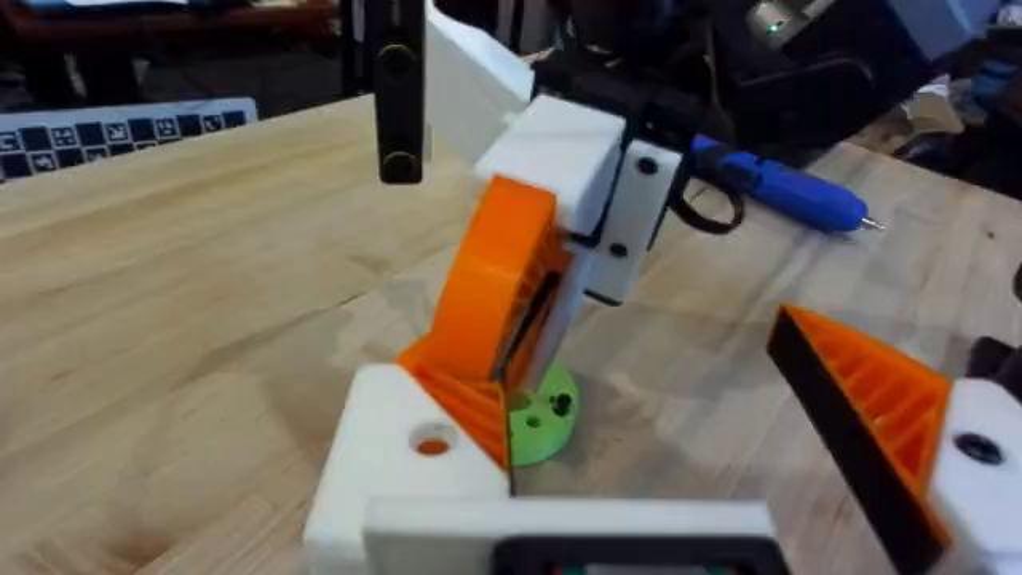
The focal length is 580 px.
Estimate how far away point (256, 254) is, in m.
0.465
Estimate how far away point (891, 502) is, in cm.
11.4
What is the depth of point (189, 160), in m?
0.570
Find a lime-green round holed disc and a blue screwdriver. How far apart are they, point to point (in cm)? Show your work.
Lime-green round holed disc: at (540, 424), depth ~ 33.9 cm
Blue screwdriver: at (804, 197), depth ~ 60.6 cm
Gap in the image plane ~ 33.9 cm
Depth gap = 60.6 - 33.9 = 26.7 cm
Straight-line distance = sqrt(gap in the image plane**2 + depth gap**2) = sqrt(33.9**2 + 26.7**2) = 43.2 cm
